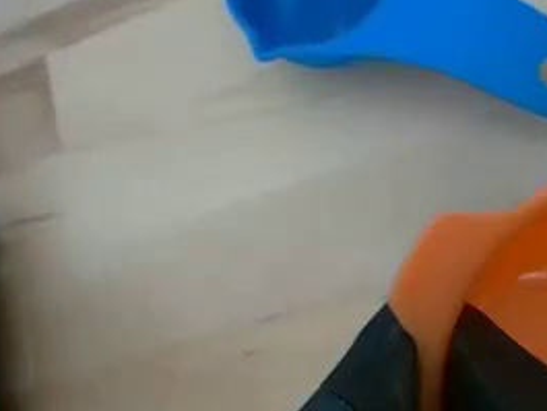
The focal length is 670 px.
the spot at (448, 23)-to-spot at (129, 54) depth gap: 90 millimetres
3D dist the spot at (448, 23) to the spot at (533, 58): 29 millimetres
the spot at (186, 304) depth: 267 millimetres
